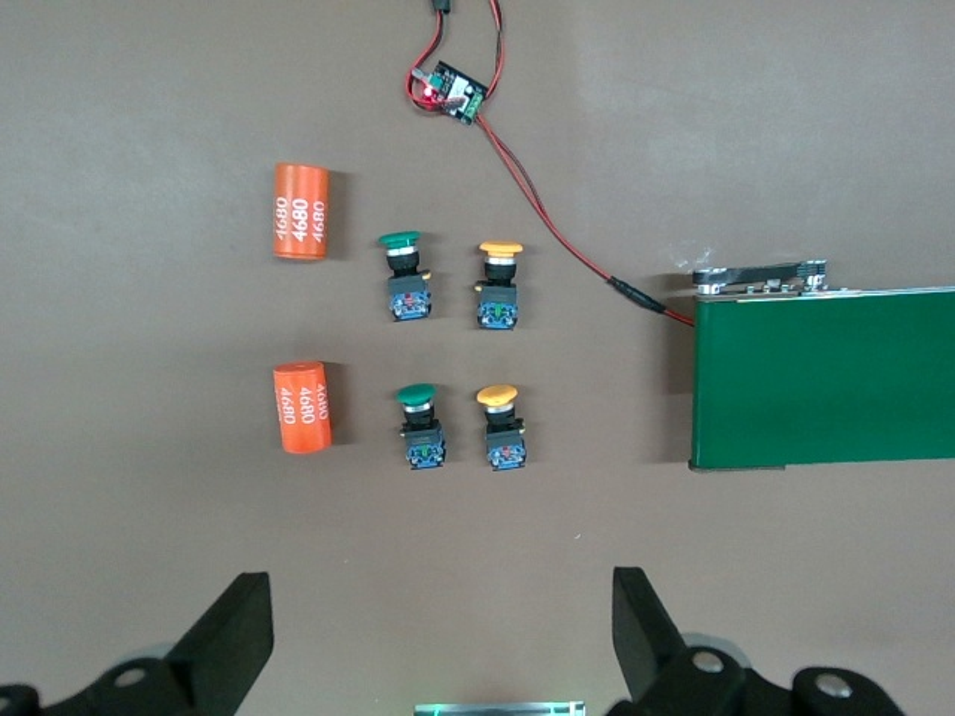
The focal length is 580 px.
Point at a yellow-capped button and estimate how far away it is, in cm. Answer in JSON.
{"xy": [496, 396], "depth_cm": 54.6}
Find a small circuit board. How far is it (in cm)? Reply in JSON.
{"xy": [452, 90], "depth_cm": 49.9}
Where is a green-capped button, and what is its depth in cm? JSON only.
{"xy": [415, 394], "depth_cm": 54.9}
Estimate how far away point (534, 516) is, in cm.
60.2
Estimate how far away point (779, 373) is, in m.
0.490
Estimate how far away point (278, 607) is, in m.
0.632
